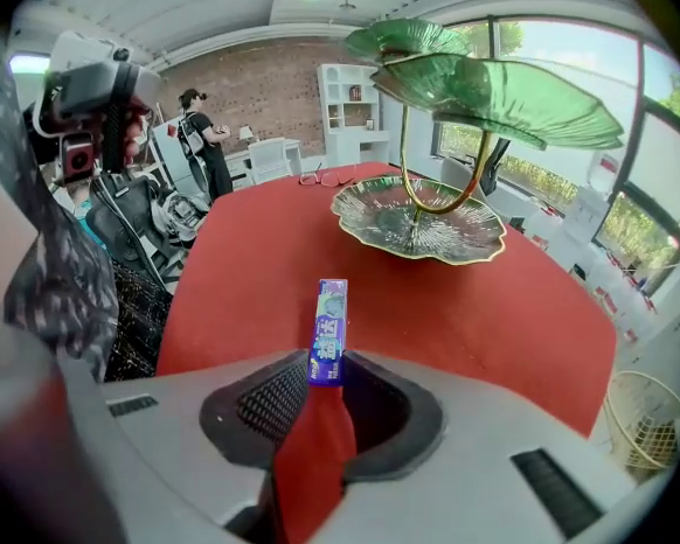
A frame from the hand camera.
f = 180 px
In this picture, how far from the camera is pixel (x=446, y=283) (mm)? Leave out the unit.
195

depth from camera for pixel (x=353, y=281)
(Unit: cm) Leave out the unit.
20.6

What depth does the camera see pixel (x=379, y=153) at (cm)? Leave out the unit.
302.0

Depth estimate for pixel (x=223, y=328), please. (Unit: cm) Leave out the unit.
16.7

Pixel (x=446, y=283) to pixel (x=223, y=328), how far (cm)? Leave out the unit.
26.1

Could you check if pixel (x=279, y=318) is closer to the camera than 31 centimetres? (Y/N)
Y.

